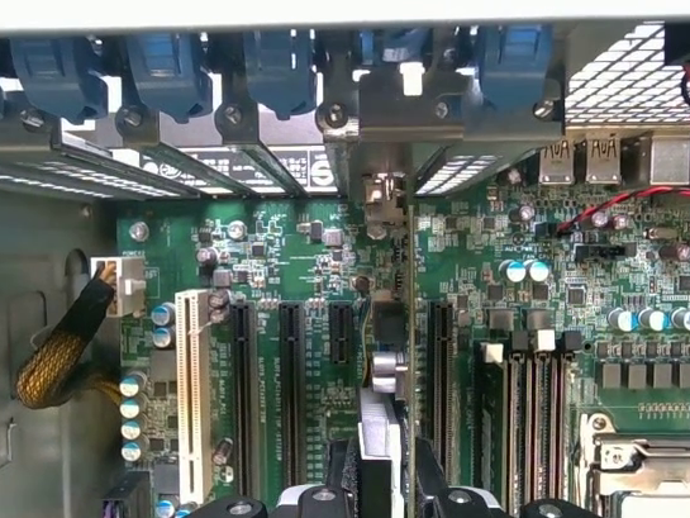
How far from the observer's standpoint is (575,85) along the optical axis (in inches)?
5.13

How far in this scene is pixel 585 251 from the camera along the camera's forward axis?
0.205 m

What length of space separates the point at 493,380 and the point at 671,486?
0.091m

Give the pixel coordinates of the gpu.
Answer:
(381, 433)

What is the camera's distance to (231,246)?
0.690 feet

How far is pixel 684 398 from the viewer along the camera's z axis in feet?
0.679

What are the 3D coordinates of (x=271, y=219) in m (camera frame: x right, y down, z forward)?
(-0.031, -0.016, 0.210)

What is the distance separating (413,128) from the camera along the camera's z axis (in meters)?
0.098

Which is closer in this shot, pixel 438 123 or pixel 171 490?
pixel 438 123

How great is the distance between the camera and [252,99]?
98 mm

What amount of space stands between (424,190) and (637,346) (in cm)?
11.3

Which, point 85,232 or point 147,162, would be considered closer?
point 147,162

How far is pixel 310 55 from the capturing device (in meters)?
0.089

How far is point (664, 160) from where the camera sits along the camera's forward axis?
17.8 centimetres

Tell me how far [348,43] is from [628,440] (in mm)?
198

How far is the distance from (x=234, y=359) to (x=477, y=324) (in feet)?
0.339

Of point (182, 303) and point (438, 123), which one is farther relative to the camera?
point (182, 303)

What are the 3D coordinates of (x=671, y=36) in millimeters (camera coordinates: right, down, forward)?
(52, -35, 79)
